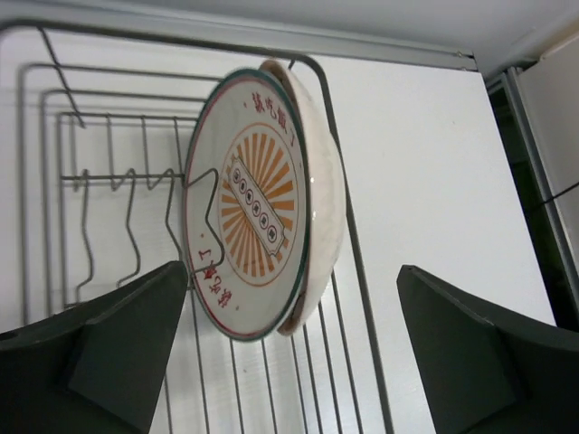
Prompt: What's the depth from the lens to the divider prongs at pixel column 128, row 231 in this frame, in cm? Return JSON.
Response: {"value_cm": 33.7}

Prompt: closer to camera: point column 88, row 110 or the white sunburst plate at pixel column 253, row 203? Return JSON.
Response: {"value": "white sunburst plate at pixel column 253, row 203"}

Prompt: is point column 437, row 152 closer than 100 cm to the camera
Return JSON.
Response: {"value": true}

